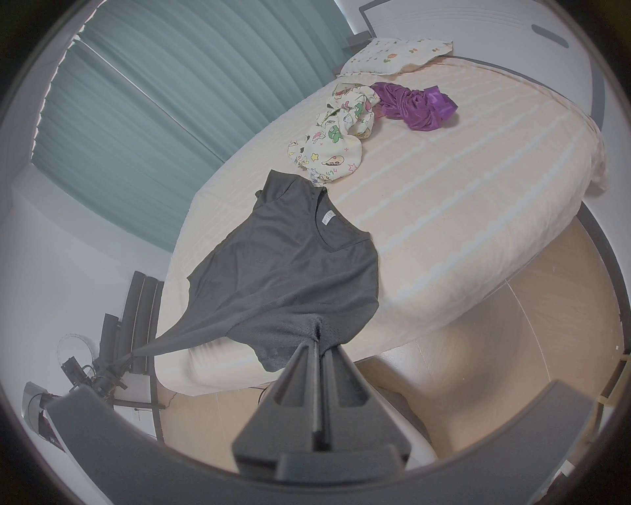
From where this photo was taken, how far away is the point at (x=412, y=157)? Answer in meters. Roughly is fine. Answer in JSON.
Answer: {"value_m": 0.30}
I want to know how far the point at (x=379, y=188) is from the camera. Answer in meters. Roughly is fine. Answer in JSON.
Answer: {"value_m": 0.32}
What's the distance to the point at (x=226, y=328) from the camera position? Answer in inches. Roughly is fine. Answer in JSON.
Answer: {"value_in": 13}
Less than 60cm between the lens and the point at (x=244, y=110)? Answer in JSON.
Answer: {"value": false}
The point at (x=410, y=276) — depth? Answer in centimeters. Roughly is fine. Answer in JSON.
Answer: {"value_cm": 22}
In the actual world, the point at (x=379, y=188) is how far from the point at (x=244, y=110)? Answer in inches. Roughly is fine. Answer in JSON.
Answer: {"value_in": 63}
